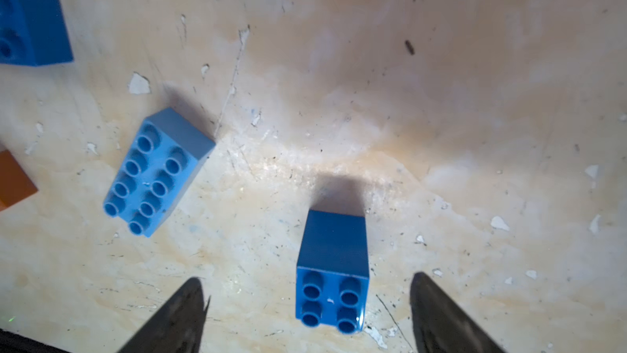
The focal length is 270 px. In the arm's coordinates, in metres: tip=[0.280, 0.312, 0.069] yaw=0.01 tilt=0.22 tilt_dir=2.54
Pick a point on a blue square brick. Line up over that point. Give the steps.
Blue square brick: pixel (332, 271)
Spot straight below the gripper: (326, 202)
Error right in the image ~ 0.007 m
Error up in the image ~ -0.009 m
Image right, in the arm's axes = (cos(yaw), sin(yaw)) = (cos(0.01), sin(0.01)) = (1.000, 0.010)
Image up, in the arm's axes = (-sin(yaw), cos(yaw)) = (-0.010, 1.000)
Move = error right * image right + error up * image up = 0.007 * (1.000, 0.010) + (-0.009) * (-0.010, 1.000) = (0.007, -0.009) m
Target = tip + move = (0.280, 0.312) + (0.007, -0.009) = (0.287, 0.303) m
Distance to move = sqrt(0.007**2 + (-0.009)**2) = 0.011 m
Lined up already (within 0.02 m)? 0.011 < 0.02, so yes
